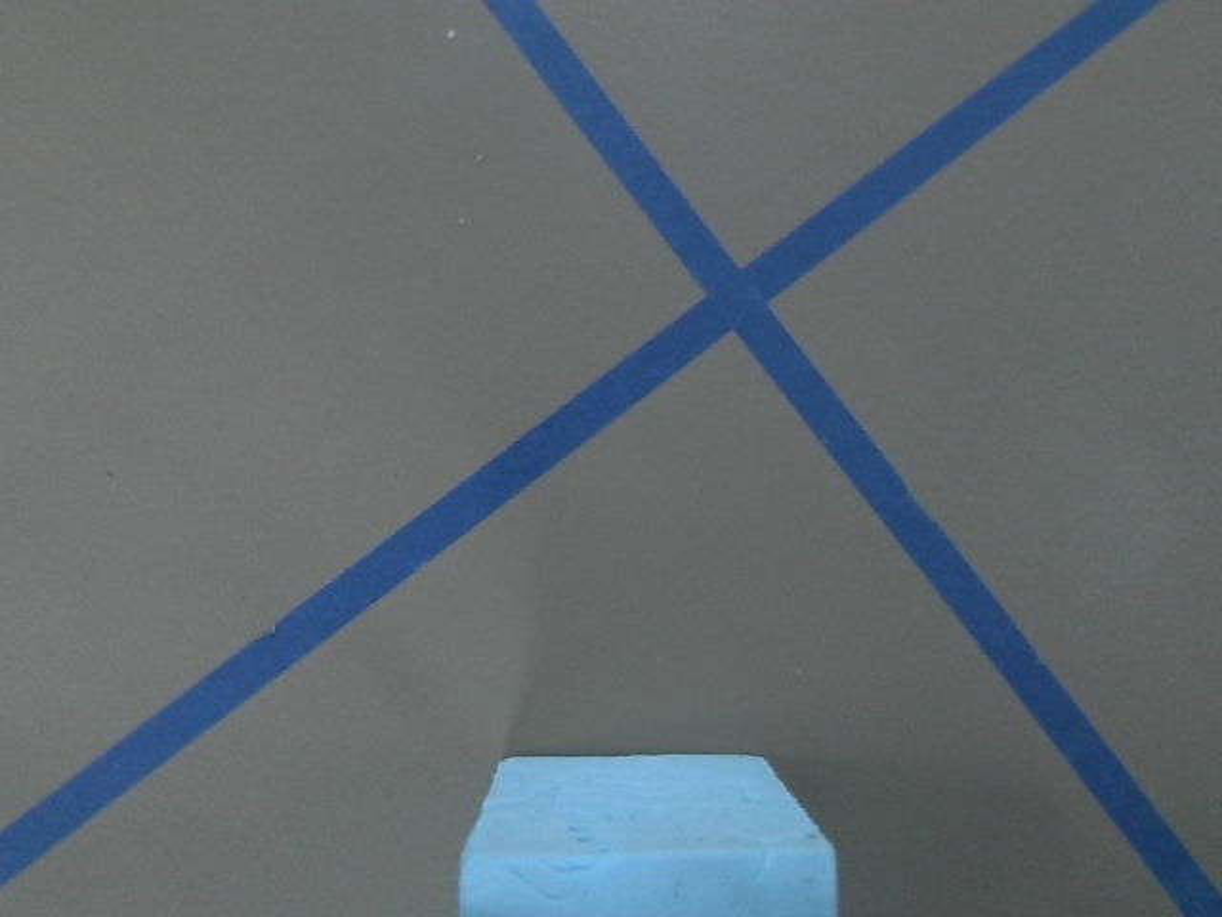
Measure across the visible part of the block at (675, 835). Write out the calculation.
Actual size ≈ 6.1 cm
Edge pixels: (470, 835), (821, 835)
Apparent size = 821 - 470 = 351 px
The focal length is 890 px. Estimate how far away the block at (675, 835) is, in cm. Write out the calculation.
Distance from the camera = focal length * actual size / apparent size = 890 * 6.1 / 351 = 15.5 cm
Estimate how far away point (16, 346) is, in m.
0.204
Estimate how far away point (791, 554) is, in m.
0.209
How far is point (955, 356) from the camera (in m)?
0.212
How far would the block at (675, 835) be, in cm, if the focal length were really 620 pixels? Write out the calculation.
Distance from the camera = focal length * actual size / apparent size = 620 * 6.1 / 351 = 10.8 cm
